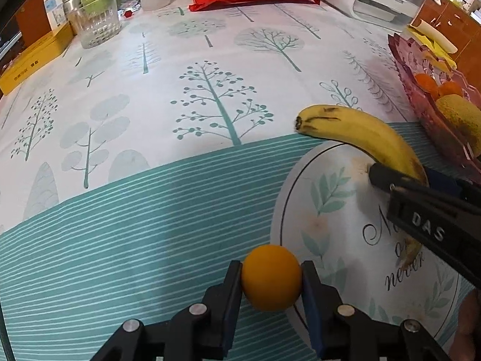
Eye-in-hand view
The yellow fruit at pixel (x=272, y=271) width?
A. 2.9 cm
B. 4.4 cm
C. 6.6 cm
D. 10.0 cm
A
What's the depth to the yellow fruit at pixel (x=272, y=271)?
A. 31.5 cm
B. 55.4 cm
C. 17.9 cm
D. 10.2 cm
D
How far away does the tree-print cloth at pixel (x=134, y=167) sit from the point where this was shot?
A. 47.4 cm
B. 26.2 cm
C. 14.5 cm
C
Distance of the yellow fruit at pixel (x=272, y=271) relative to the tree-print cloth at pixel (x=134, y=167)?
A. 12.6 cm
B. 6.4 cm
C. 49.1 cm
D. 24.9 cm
A
